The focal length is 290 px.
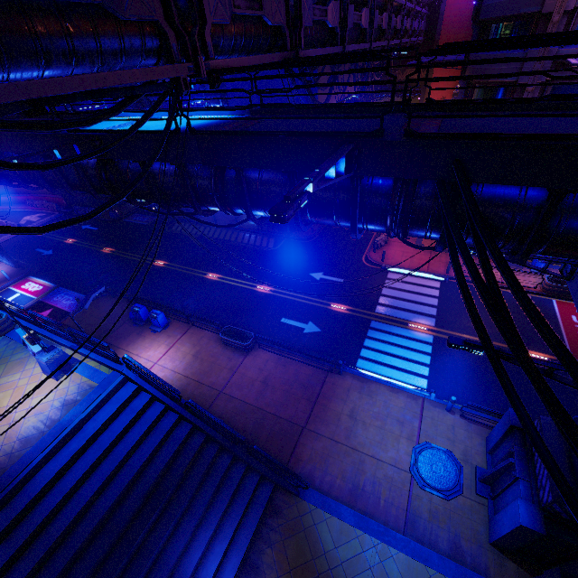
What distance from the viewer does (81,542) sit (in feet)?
29.9

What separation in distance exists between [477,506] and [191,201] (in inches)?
602

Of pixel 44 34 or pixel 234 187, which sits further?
pixel 234 187

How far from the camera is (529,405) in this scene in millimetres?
14203

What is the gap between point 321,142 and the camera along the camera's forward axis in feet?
19.4

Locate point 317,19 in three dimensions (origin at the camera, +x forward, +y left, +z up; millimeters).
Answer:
(10383, -1022, 9685)

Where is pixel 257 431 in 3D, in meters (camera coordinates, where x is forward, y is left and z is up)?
(14.16, 1.53, -6.97)

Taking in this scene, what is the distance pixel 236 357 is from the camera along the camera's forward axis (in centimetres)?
1777

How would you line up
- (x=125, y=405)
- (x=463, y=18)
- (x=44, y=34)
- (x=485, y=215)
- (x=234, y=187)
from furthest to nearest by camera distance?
1. (x=463, y=18)
2. (x=125, y=405)
3. (x=234, y=187)
4. (x=485, y=215)
5. (x=44, y=34)

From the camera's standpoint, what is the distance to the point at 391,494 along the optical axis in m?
11.7

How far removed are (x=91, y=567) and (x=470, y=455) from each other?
14505mm

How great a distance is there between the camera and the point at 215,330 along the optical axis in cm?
1962

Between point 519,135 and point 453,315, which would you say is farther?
point 453,315

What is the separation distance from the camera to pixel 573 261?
28.2 ft

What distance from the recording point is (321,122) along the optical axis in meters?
7.96

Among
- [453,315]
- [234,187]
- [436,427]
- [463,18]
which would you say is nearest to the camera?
[234,187]

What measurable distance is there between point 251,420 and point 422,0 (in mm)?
41017

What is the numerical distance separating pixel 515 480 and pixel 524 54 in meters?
21.6

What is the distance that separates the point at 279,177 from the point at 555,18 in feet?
64.1

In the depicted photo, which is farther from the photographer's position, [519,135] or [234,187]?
[234,187]

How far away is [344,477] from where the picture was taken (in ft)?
40.5

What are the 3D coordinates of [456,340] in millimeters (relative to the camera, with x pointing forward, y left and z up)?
(6746, -3911, -1212)

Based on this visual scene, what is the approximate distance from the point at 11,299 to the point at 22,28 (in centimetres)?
2939
